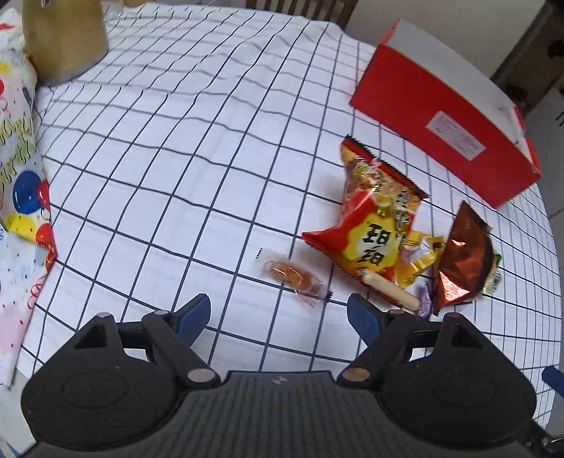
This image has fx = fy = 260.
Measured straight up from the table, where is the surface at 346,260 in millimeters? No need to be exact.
Its height is 27mm.
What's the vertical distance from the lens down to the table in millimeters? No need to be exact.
The camera is at 205mm.
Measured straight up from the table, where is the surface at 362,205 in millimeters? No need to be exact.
Its height is 60mm.
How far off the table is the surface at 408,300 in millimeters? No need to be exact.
It's 16mm up.
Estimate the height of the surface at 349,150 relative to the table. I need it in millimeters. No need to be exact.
Its height is 61mm.
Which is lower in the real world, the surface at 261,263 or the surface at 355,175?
It's the surface at 261,263.
